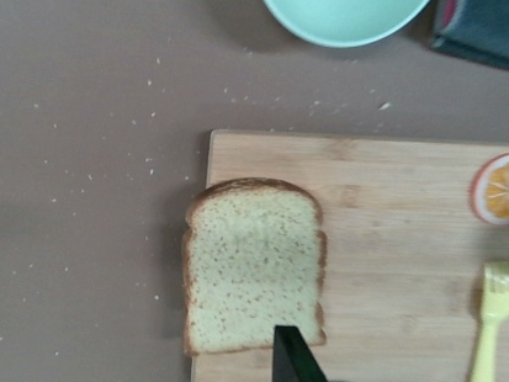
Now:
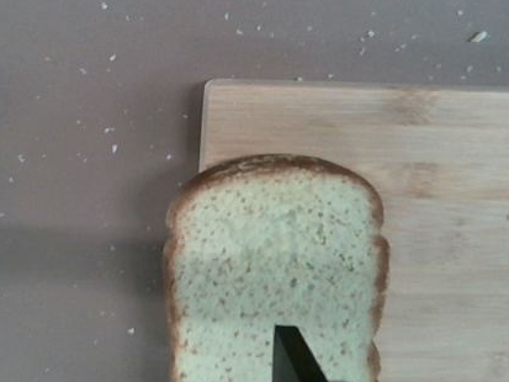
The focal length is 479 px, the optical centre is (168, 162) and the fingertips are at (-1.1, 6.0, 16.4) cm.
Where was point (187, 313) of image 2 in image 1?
[197, 280]
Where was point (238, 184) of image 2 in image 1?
[231, 195]
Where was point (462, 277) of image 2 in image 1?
[379, 262]
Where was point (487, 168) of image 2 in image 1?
[391, 189]
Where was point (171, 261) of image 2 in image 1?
[188, 244]
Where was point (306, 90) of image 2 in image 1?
[275, 138]
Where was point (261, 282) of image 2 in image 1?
[245, 259]
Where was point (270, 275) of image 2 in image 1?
[251, 255]
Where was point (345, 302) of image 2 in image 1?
[299, 274]
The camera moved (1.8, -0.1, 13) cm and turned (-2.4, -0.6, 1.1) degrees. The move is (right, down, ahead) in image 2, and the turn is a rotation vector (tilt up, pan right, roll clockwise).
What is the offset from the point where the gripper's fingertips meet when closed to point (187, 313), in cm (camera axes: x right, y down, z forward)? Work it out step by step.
Match in image 1: (197, 280)
Lens distortion: small
With the camera's turn undone = (197, 280) rotated by (2.4, 0.6, -1.1) degrees = (204, 258)
Disparity in y = 258 - 313 = -55 px
Pixels from centre = 258 - 162 = 96 px
Depth = (focal length * move down - pixels from centre * move ahead) / disparity = (479 * (-0.1) - 96 * 13) / (-55) = (-47.9 - 1248) / (-55) = -1295.9 / (-55) = 23.6 cm
Right of the camera = (x - centre x) * depth / focal length = (187 - 168) * 23.6 / 479 = 0.9 cm
Down from the camera = (y - centre y) * depth / focal length = (313 - 162) * 23.6 / 479 = 7.4 cm
Offset = (right, down, depth) - fingertips = (0.9, 7.4, 23.6) - (-1.1, 6.0, 16.4) = (2.0, 1.4, 7.2) cm
Would closing now pinch that exact spot? no
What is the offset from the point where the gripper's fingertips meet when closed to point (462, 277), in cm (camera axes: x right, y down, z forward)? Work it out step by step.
Match in image 1: (379, 262)
Lens distortion: small
With the camera's turn undone = (379, 262) rotated by (2.4, 0.6, -1.1) degrees = (385, 238)
Disparity in x = 385 - 462 = -77 px
Pixels from centre = 385 - 168 = 217 px
Depth = (focal length * move right - pixels from centre * move ahead) / disparity = (479 * 1.8 - 217 * 13) / (-77) = (862.2 - 2821) / (-77) = -1958.8 / (-77) = 25.4 cm
Right of the camera ~ 15.8 cm
Down from the camera ~ 6.2 cm
Offset = (right, down, depth) - fingertips = (15.8, 6.2, 25.4) - (-1.1, 6.0, 16.4) = (16.9, 0.2, 9.0) cm
Would closing now pinch that exact spot? no
